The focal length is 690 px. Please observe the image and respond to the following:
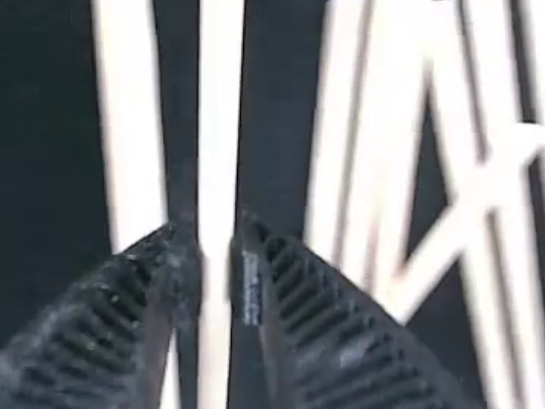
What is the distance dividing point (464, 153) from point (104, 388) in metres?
0.121

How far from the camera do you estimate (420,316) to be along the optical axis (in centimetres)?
19.4

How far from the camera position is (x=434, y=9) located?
0.558 ft

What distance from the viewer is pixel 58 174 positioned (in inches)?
6.73

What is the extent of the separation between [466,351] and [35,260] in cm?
11.9

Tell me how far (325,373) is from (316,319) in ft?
0.036

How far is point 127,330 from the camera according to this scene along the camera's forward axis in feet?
0.334

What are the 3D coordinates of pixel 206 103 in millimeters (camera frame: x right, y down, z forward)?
(-16, -25, 170)

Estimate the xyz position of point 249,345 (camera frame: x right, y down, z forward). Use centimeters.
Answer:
(-0.6, 3.8, 19.0)

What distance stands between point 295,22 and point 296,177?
0.130 ft

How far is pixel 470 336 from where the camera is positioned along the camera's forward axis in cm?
19.7

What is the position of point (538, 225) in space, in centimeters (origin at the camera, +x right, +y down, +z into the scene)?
(7.1, 0.5, 18.9)

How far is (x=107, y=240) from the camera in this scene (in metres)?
0.177

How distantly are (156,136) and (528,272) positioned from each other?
0.351 feet

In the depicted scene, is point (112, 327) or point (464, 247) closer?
point (112, 327)

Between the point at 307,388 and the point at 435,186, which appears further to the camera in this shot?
the point at 435,186

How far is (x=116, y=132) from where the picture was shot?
0.557 feet

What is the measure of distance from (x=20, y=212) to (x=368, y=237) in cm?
8.9

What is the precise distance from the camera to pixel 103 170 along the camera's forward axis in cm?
17.2

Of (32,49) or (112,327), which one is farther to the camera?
(32,49)

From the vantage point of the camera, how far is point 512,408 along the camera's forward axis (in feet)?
0.666
